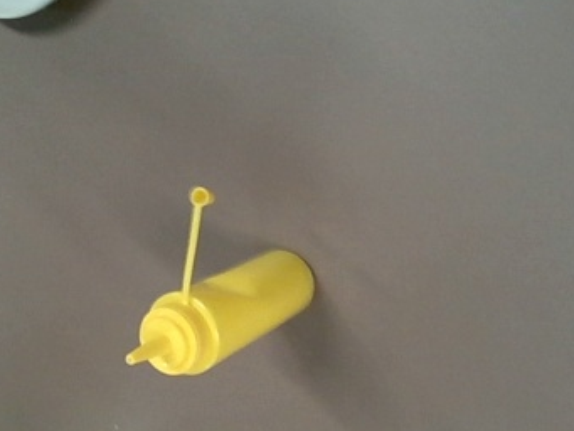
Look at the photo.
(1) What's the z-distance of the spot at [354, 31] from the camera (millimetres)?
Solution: Somewhere near 430 mm.
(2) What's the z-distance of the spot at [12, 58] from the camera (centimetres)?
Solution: The spot at [12, 58] sits about 56.8 cm away.
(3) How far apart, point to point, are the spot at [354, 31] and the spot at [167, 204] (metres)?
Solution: 0.190 m or so.
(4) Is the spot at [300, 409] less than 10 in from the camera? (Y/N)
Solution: N.
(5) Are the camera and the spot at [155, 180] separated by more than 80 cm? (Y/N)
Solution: N.
